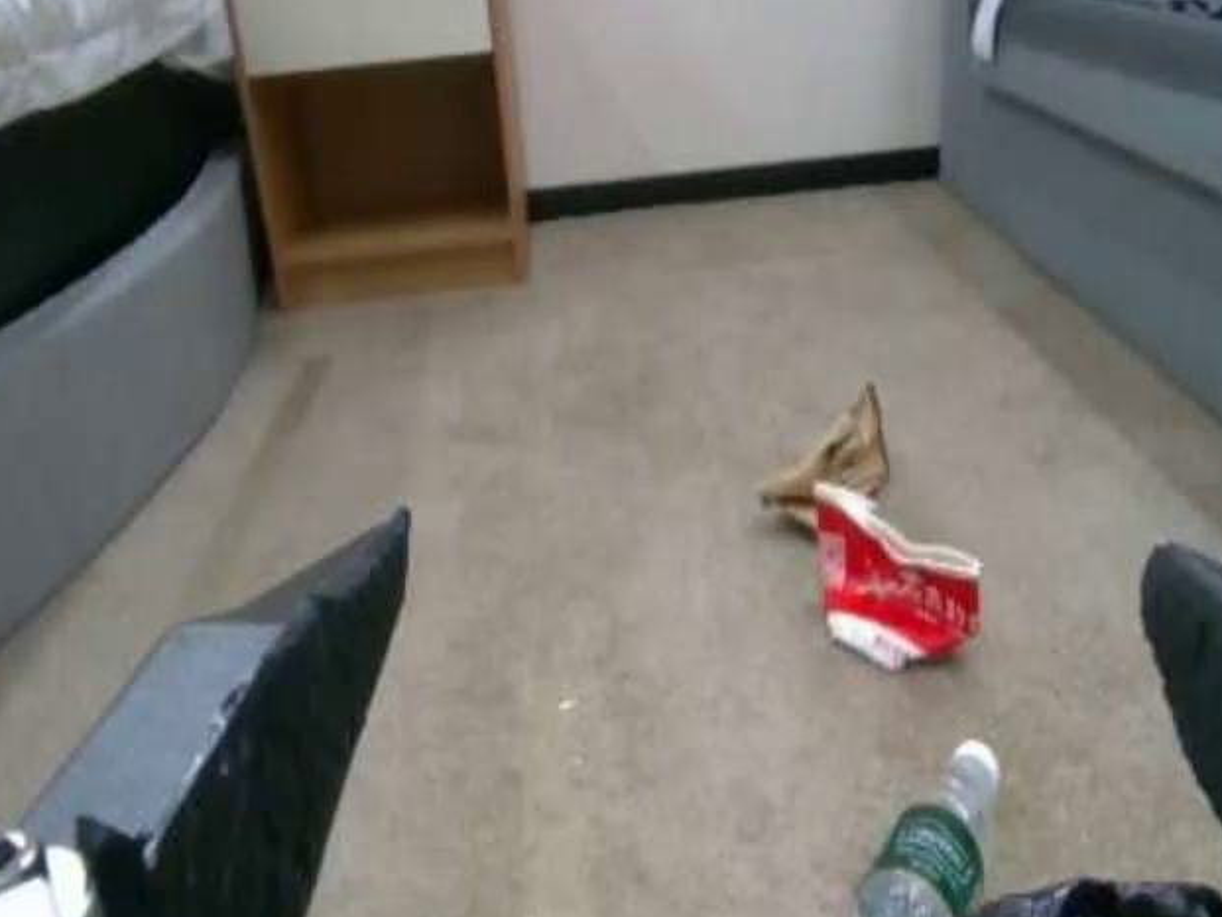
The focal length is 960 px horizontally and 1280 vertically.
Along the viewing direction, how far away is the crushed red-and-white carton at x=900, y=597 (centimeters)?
79.0
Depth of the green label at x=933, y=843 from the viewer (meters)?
0.552
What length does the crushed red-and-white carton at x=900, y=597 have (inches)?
5.8
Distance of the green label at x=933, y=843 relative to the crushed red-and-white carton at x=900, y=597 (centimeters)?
26.1
